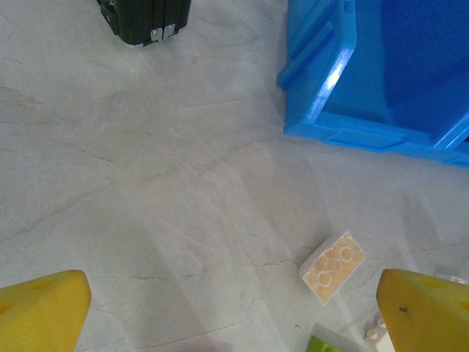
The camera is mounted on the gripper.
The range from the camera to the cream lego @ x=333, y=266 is 26cm.
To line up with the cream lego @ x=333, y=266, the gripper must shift right.
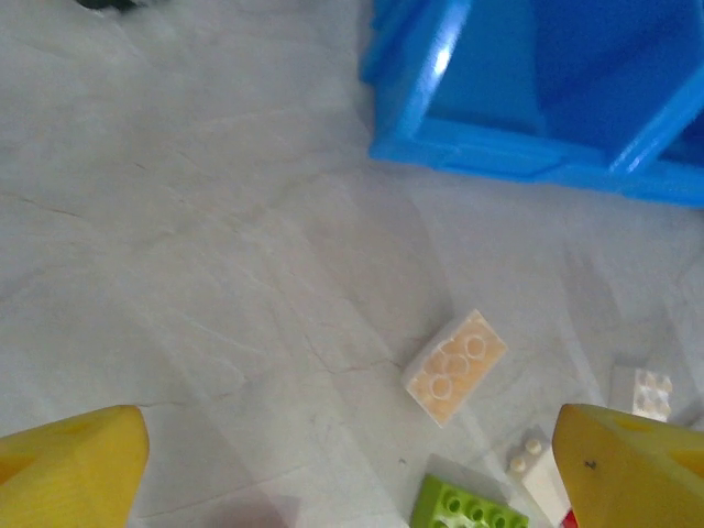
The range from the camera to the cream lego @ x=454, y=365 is 25cm.
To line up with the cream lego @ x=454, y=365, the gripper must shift right.
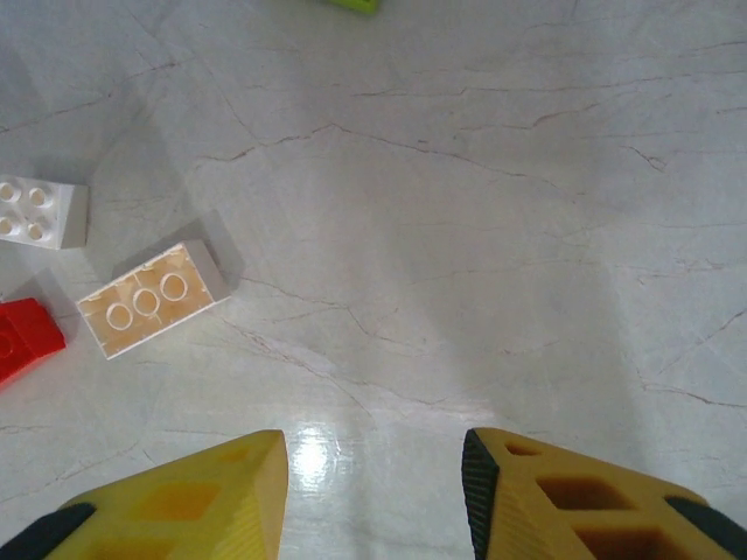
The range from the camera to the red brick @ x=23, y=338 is 22cm.
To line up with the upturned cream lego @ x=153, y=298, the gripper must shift left.
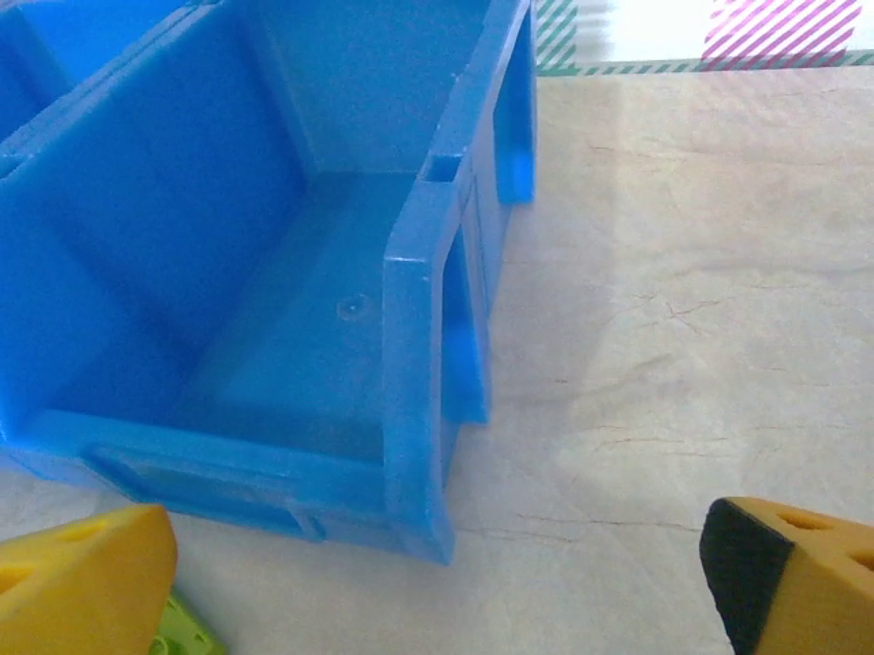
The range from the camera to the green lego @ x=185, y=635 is 17cm.
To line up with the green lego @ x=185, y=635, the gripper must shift left.
